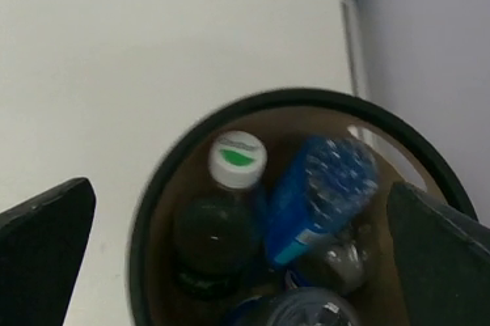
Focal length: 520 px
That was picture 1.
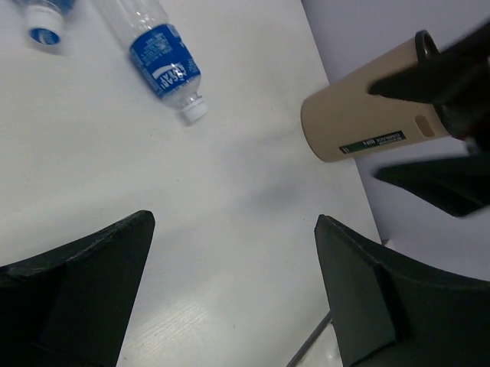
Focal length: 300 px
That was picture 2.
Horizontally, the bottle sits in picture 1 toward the right.
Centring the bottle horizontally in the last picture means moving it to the right.
